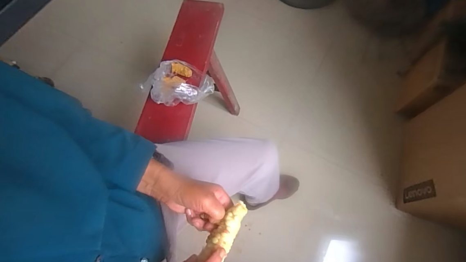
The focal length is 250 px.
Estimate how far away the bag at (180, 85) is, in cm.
63.1
